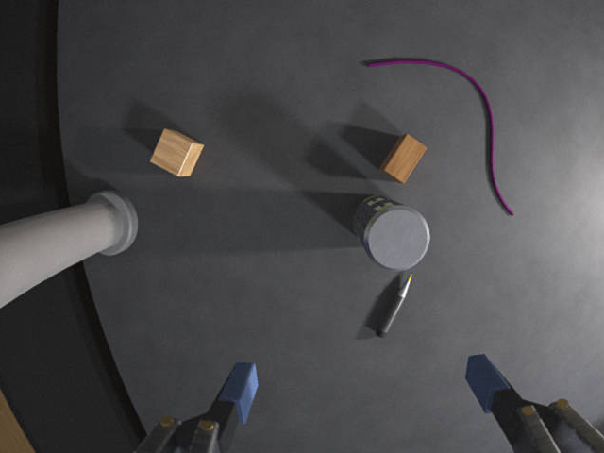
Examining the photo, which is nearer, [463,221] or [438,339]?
[463,221]

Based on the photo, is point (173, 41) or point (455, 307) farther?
point (455, 307)

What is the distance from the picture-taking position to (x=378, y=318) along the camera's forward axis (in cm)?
47.9

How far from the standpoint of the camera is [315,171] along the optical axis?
45.1cm

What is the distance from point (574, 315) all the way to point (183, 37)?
73.6cm

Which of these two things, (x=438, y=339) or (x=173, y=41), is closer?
(x=173, y=41)

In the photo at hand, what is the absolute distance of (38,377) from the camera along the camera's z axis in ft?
1.308

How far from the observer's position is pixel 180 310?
0.491m

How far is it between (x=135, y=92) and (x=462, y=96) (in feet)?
1.459

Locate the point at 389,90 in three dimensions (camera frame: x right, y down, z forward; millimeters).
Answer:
(109, -174, 429)

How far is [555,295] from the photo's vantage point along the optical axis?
0.463 metres

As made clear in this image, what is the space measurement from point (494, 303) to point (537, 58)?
14.56 inches

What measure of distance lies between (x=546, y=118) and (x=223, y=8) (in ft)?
1.575

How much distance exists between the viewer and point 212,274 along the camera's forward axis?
1.572 ft

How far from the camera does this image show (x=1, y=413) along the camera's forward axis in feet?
5.140

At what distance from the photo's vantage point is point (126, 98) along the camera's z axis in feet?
1.460

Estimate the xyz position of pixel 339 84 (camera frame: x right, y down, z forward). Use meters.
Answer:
(0.045, -0.179, 0.431)
